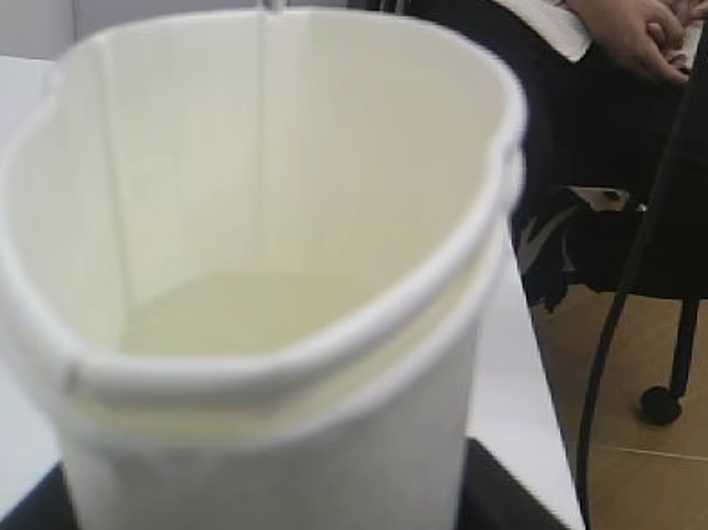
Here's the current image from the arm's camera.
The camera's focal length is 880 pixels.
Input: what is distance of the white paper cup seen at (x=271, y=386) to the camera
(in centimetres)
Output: Looks like 7.1 cm.
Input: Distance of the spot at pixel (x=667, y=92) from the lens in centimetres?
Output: 115.7 cm from the camera.
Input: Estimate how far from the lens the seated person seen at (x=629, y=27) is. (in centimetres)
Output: Estimated at 110.5 cm.
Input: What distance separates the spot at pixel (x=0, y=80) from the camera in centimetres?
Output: Approximately 56.6 cm.
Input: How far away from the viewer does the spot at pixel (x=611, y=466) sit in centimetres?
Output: Around 129.5 cm.
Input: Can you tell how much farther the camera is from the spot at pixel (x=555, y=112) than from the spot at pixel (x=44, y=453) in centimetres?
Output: Just about 90.6 cm.
